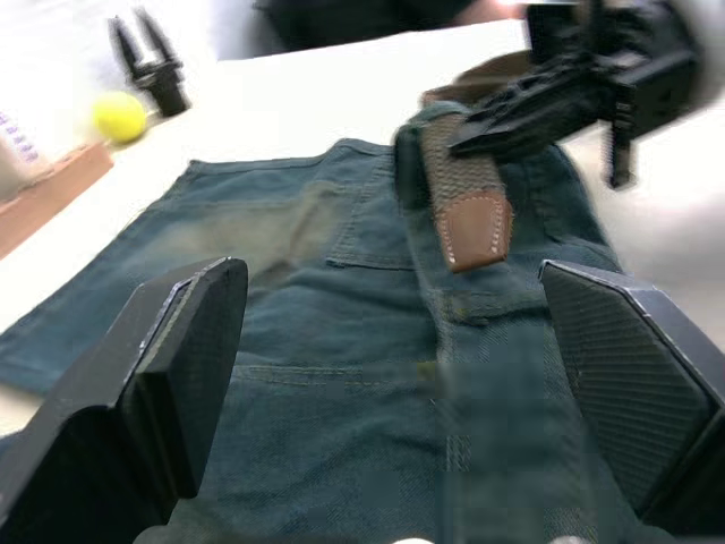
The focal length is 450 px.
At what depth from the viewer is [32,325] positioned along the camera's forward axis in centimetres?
32.6

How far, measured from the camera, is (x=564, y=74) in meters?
0.22

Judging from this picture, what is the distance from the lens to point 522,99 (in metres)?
0.23

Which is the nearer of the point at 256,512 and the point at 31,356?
the point at 256,512

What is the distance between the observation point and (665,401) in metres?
0.06

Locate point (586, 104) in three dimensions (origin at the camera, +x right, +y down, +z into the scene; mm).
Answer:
(112, -82, 219)

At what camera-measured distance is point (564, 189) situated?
0.27 metres

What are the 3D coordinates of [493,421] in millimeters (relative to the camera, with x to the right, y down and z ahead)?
(55, 62, 183)

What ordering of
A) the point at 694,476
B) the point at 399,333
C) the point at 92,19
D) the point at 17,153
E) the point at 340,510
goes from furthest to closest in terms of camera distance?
the point at 92,19, the point at 17,153, the point at 399,333, the point at 340,510, the point at 694,476

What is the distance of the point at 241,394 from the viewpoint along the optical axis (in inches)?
8.73

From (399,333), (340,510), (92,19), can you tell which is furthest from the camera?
(92,19)

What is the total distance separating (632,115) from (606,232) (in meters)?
0.09

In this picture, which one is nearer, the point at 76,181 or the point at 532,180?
the point at 532,180

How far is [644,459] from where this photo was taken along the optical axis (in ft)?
0.22

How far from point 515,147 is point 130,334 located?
0.720ft

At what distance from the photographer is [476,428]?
0.599ft

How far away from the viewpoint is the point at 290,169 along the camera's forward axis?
43.1 cm

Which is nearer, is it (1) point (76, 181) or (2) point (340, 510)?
(2) point (340, 510)

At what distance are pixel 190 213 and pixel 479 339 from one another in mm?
302

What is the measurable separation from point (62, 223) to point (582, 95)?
50.6 cm

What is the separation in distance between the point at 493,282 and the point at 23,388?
28.9 centimetres

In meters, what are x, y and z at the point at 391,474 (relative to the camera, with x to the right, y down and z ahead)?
(0.012, 0.082, 0.179)
